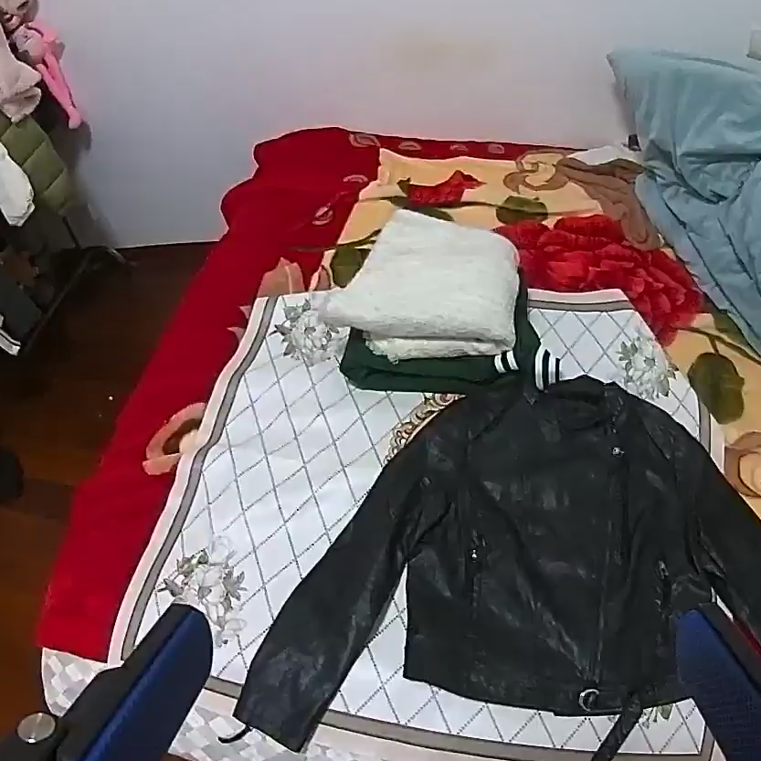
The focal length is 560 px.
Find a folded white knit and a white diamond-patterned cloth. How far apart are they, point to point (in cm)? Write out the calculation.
Folded white knit: at (426, 294), depth ≈ 99.8 cm
White diamond-patterned cloth: at (293, 463), depth ≈ 102.7 cm
Gap in the image plane ≈ 39.6 cm
Depth gap = 102.7 - 99.8 = 2.9 cm
Distance = √(gap in the image plane² + depth gap²) = √(39.6² + 2.9²) = 39.7 cm
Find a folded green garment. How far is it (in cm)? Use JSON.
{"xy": [412, 369], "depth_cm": 108.2}
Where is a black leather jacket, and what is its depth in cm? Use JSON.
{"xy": [531, 545], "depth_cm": 89.9}
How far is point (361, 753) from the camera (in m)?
0.746
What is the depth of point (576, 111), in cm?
154.4
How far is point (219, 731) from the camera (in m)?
0.765
